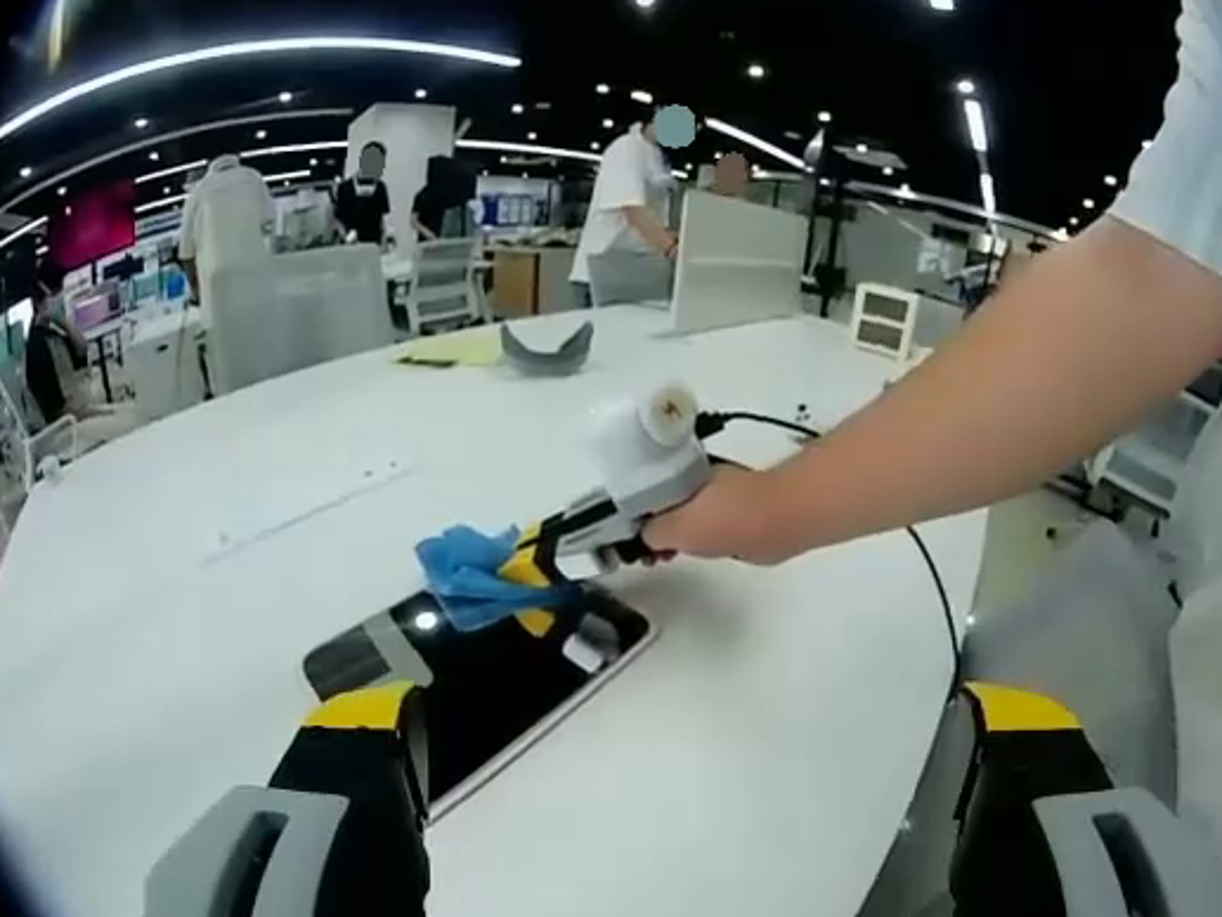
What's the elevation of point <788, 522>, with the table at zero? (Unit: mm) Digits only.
121

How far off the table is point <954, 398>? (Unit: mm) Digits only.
224

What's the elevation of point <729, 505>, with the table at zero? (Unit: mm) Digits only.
117

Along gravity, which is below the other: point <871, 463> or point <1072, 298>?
point <871, 463>

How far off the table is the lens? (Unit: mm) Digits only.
280

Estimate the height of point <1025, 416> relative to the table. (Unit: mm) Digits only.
229

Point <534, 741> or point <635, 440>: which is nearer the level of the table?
point <534, 741>

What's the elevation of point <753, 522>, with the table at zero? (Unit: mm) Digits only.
113

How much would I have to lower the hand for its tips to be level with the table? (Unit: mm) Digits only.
177

